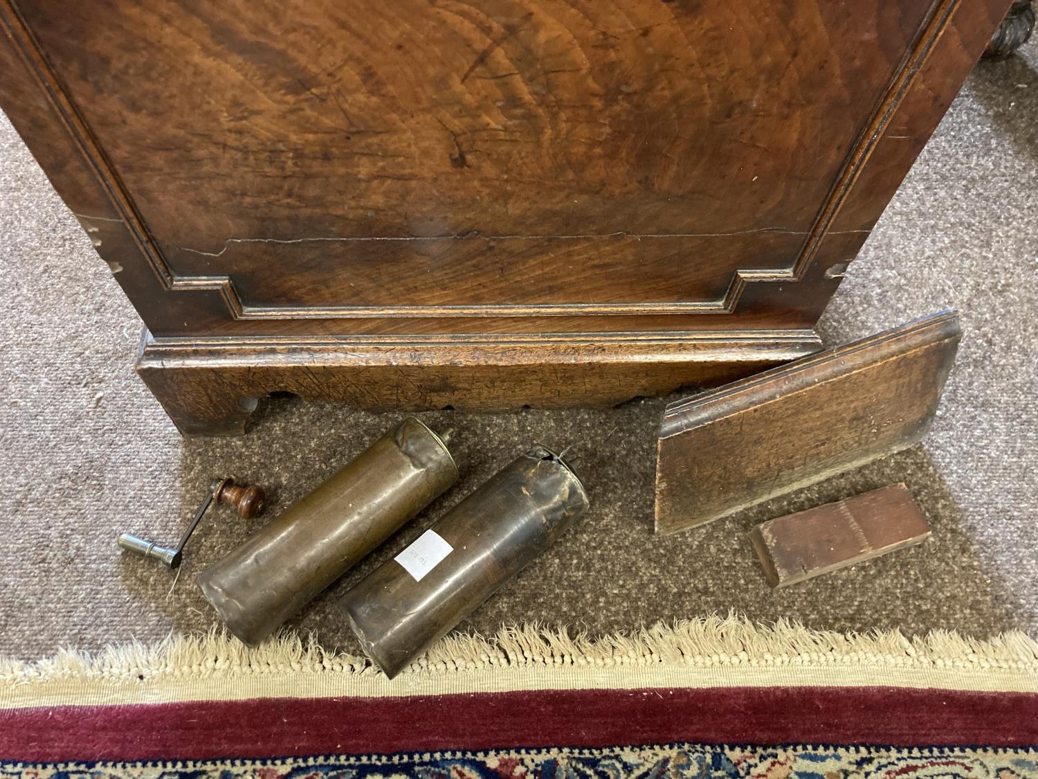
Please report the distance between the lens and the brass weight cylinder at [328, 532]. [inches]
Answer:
Looks like 29.1 inches.
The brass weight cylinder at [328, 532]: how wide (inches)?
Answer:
It's about 2.3 inches across.
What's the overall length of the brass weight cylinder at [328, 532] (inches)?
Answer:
I make the brass weight cylinder at [328, 532] about 7.9 inches.
